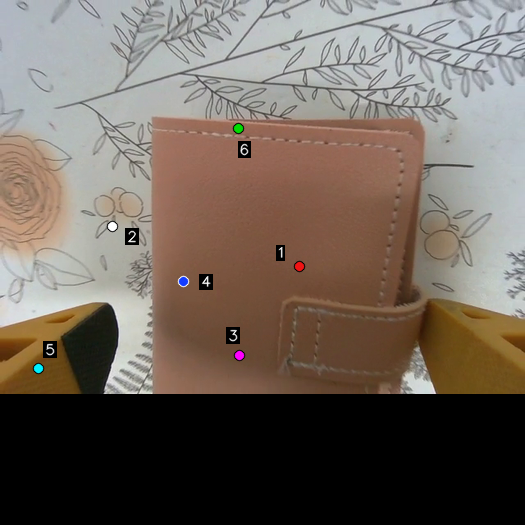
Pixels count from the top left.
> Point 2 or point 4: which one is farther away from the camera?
Point 2
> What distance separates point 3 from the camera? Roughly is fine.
Approximately 90 mm
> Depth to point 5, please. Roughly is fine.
Approximately 64 mm
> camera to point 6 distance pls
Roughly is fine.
Approximately 77 mm
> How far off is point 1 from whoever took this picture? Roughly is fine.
Approximately 80 mm
